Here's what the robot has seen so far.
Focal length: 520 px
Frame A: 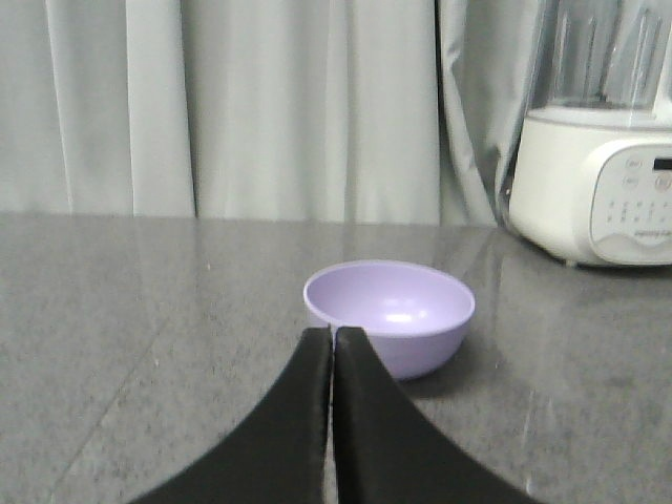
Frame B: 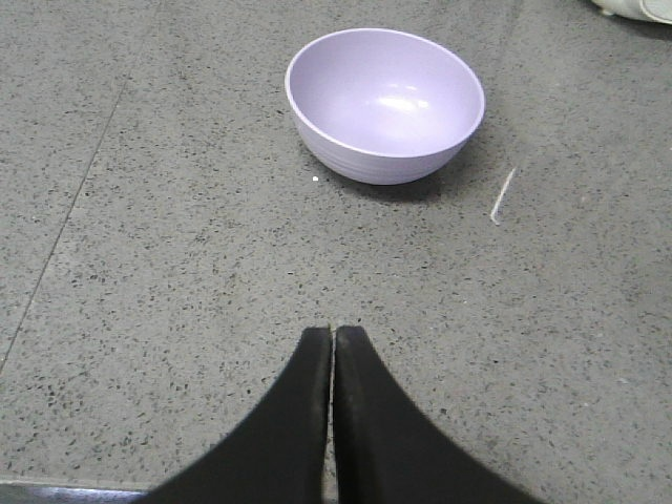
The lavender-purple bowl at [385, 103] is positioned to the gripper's right.
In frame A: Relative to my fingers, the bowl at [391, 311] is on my right.
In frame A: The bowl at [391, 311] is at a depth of 18.3 inches.
